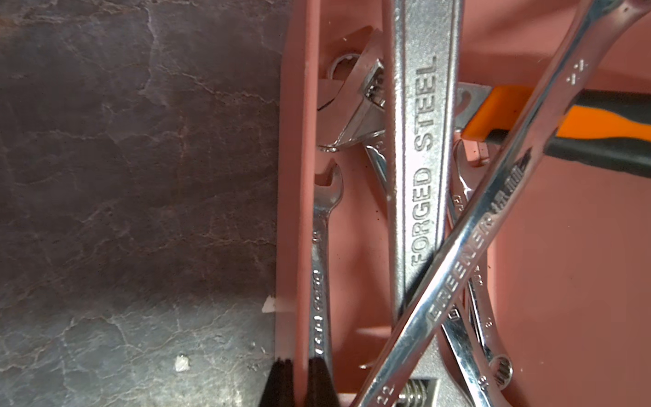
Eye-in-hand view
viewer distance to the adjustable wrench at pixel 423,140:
10.9 centimetres
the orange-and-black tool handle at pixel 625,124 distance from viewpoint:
12.2 centimetres
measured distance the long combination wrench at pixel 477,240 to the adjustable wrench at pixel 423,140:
4.6 centimetres
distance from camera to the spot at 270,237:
15.9 centimetres
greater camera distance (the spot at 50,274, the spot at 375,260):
the spot at 375,260
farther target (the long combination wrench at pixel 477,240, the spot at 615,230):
the spot at 615,230
